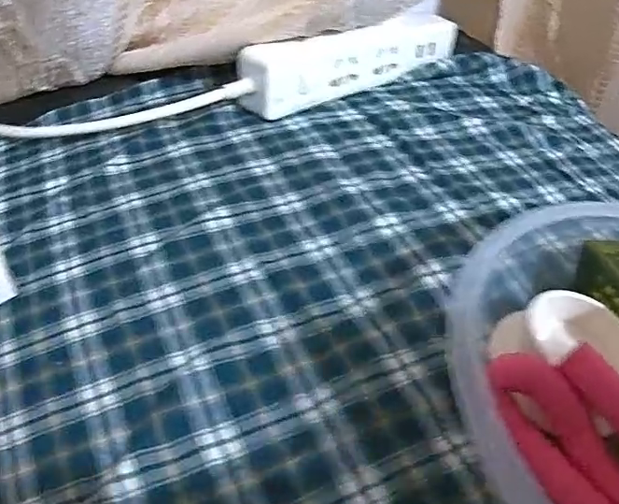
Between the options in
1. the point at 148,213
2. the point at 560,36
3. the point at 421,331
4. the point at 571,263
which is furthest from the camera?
the point at 560,36

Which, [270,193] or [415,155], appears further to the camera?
[415,155]

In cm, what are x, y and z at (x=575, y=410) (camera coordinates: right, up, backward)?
(8.8, -4.9, -17.0)

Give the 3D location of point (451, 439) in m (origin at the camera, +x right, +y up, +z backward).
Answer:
(0.051, -0.066, -0.192)

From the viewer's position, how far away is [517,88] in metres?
0.436

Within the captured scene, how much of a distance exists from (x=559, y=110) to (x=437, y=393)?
0.989ft

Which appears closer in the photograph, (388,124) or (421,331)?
(421,331)

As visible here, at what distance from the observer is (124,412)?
0.196 m

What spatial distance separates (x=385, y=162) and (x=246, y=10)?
15.3 centimetres

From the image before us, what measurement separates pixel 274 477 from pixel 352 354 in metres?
0.060

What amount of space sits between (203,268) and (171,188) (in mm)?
68

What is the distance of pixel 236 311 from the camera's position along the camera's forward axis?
0.235 m

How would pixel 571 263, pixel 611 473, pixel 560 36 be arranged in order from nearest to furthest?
pixel 611 473 < pixel 571 263 < pixel 560 36

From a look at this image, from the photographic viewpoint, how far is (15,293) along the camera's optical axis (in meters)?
0.237

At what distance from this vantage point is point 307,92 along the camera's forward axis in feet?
1.209

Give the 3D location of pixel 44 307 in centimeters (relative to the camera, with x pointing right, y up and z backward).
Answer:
(-11.8, -1.9, -23.6)

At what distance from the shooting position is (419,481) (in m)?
0.179

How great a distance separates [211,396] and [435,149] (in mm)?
215

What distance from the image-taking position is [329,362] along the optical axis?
0.217m

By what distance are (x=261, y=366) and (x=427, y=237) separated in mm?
109

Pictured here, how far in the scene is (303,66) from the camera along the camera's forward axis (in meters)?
0.355

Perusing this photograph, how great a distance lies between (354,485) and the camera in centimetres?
17.8

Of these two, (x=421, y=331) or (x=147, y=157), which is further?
(x=147, y=157)
